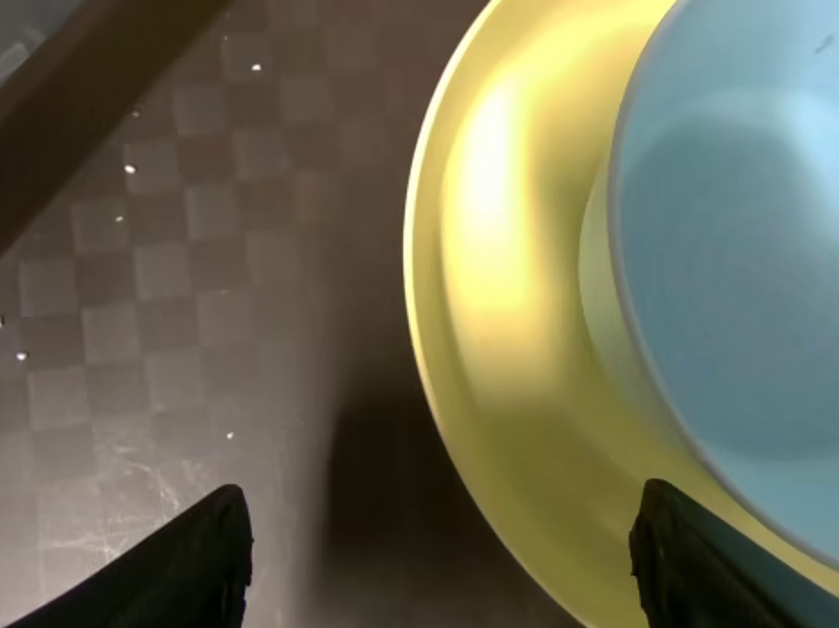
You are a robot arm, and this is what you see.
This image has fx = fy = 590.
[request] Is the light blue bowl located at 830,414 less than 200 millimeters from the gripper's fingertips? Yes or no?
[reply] yes
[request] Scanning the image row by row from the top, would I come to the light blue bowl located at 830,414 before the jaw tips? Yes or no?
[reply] yes
